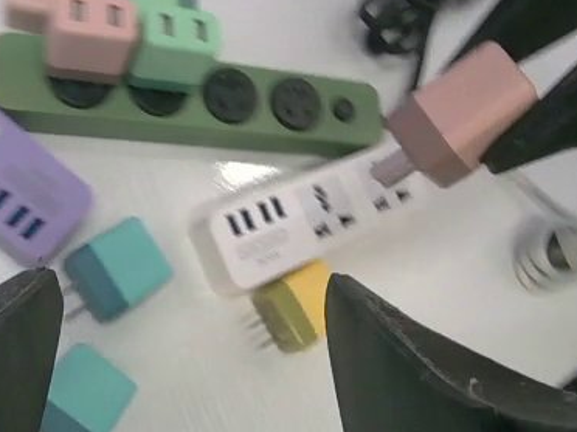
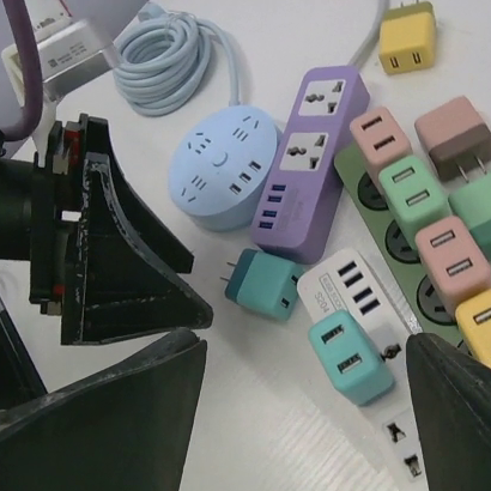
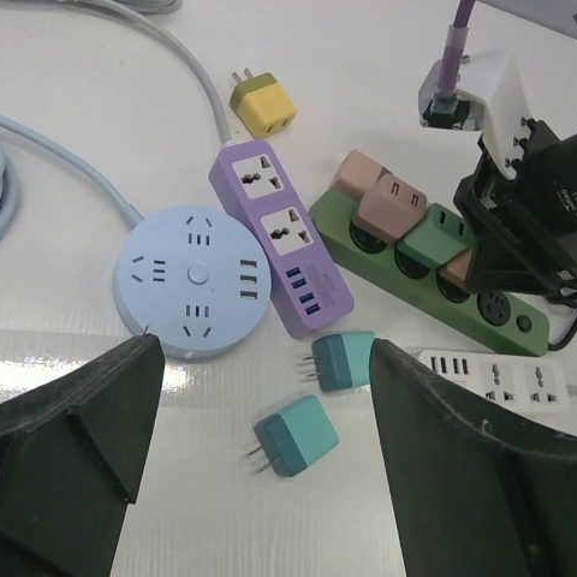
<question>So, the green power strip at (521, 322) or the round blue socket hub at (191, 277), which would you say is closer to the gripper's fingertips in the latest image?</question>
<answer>The round blue socket hub</answer>
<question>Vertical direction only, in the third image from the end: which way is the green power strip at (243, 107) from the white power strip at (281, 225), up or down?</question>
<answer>Up</answer>
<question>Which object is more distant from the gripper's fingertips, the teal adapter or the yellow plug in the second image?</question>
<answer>The yellow plug</answer>
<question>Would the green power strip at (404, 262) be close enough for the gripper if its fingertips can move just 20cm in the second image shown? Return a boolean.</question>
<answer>True</answer>
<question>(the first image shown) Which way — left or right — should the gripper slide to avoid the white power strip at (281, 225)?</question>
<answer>Left</answer>
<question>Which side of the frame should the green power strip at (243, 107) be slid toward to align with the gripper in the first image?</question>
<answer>Left</answer>
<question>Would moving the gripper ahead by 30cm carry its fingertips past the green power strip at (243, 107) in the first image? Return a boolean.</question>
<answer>True</answer>
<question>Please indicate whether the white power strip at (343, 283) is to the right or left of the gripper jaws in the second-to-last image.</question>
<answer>Right</answer>
